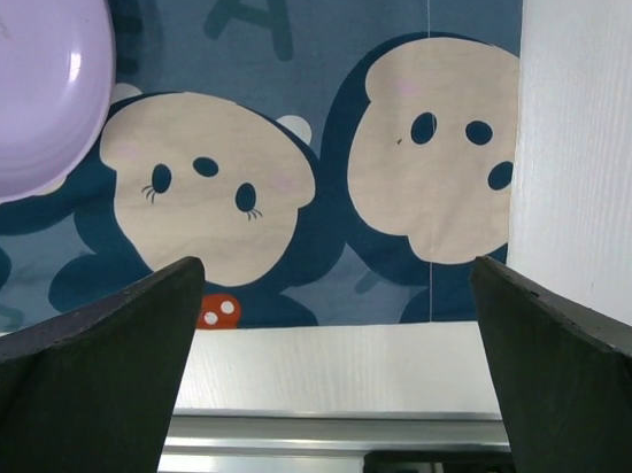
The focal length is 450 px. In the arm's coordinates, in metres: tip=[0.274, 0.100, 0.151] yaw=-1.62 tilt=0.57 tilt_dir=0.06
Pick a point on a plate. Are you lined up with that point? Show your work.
Plate: pixel (46, 37)
Going straight down, the gripper lands at: (353, 168)
Gap right in the image: about -0.177 m
Gap up in the image: about 0.074 m
Image right, in the arm's axes = (cos(yaw), sin(yaw)) = (cos(-1.62), sin(-1.62)) = (-0.049, -0.999)
Image up, in the arm's axes = (-sin(yaw), cos(yaw)) = (0.999, -0.049)
Move = gap right * image right + gap up * image up = -0.177 * (-0.049, -0.999) + 0.074 * (0.999, -0.049) = (0.083, 0.173) m
New position = tip + move = (0.274, 0.100) + (0.083, 0.173) = (0.357, 0.273) m
Distance to move = sqrt(0.083^2 + 0.173^2) = 0.192 m
Lined up (within 0.02 m)? 0.192 >= 0.02, so no
